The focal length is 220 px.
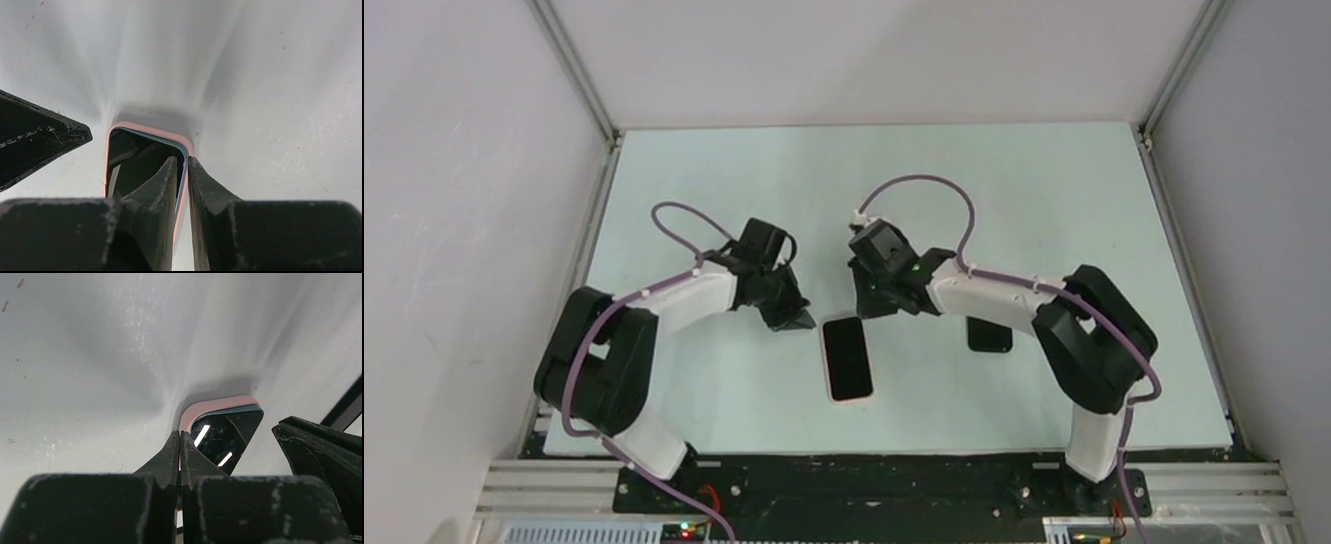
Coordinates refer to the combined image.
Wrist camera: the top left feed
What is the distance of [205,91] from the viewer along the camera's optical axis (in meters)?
0.175

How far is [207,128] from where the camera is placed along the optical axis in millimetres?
182

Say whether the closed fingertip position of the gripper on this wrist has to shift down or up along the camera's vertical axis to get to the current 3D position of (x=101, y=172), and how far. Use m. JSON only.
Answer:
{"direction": "down", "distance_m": 0.022}

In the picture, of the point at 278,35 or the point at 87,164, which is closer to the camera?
the point at 278,35

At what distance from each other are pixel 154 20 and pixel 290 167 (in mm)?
155

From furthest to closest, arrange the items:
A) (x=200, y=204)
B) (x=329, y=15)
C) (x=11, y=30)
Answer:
(x=11, y=30)
(x=329, y=15)
(x=200, y=204)

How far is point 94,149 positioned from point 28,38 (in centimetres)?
11.6

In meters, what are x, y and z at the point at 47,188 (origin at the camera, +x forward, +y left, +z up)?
(0.249, 0.154, -0.063)

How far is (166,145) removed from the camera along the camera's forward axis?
182mm

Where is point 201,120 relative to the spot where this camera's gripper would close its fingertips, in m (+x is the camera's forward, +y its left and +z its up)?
(0.033, -0.015, 0.027)

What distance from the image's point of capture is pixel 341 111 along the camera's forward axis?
6.09 inches

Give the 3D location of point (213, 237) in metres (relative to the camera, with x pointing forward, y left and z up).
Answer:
(0.054, -0.007, -0.025)

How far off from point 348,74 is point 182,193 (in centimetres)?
15.1

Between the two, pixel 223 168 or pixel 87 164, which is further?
pixel 87 164

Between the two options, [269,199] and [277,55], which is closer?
[277,55]

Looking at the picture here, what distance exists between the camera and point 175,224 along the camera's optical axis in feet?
0.677

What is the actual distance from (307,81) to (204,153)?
93mm

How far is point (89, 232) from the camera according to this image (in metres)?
0.033

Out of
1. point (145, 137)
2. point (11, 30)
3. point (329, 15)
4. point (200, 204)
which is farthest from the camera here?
point (11, 30)

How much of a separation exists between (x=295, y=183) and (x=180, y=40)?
0.143 meters

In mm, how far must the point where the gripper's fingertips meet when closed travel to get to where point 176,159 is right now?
17

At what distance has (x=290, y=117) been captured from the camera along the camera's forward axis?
16.4 centimetres

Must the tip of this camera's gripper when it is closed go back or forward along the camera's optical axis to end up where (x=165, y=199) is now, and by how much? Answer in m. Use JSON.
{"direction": "back", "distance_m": 0.065}

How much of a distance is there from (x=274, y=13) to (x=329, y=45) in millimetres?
41

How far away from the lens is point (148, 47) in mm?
177

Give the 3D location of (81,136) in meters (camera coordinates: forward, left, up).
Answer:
(0.173, 0.080, -0.003)

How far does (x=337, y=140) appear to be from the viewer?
16.0cm
